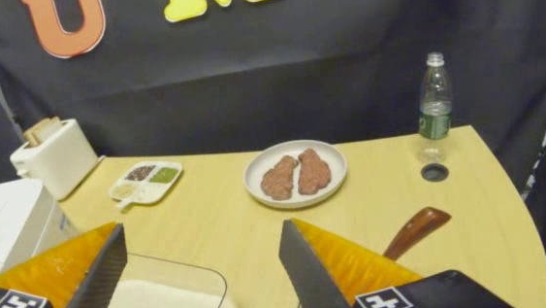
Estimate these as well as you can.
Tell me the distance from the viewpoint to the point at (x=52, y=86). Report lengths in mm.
769 mm.
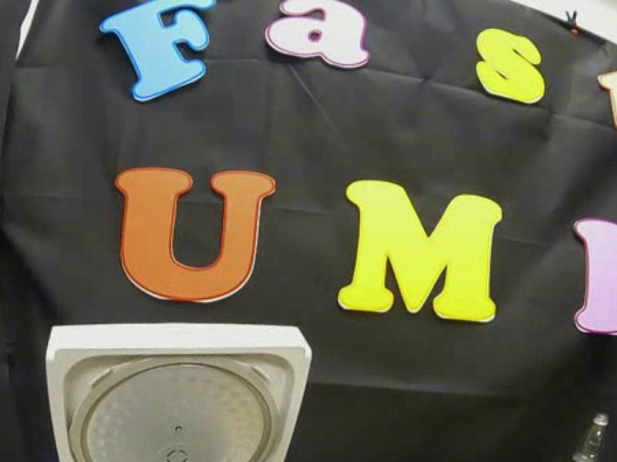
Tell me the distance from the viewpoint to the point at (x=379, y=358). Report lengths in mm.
813 mm.
